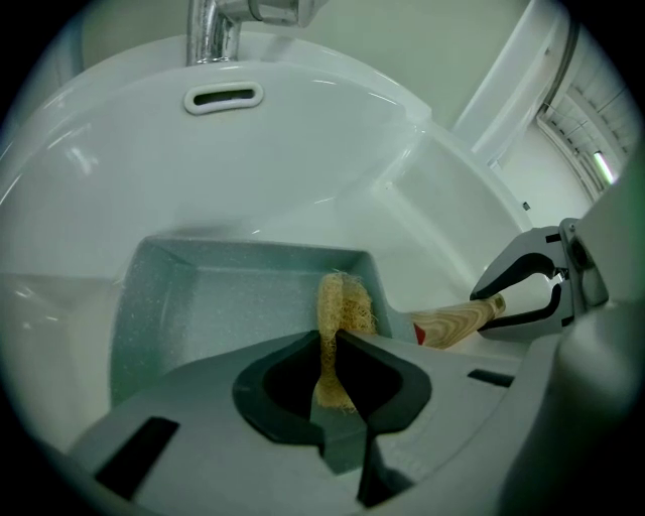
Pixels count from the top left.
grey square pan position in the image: (233, 303)
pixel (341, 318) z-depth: 109 millimeters
